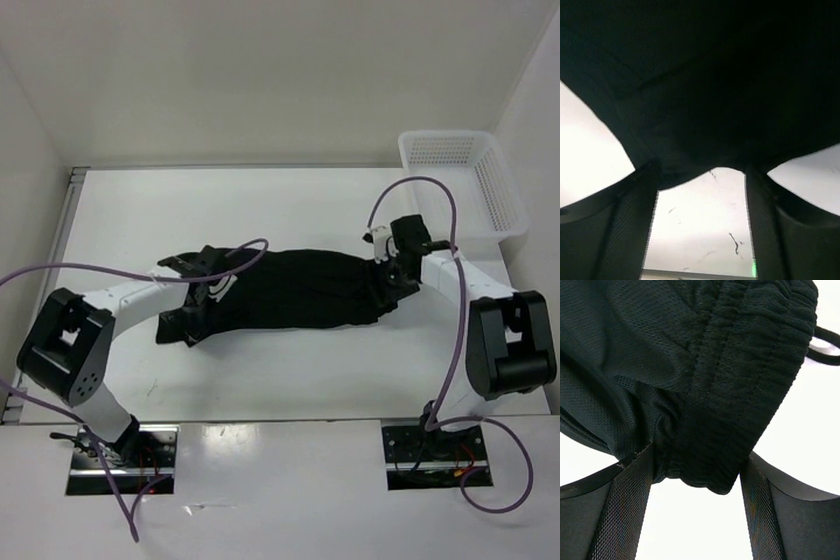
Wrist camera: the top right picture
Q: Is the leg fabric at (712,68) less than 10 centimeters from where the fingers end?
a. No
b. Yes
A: b.
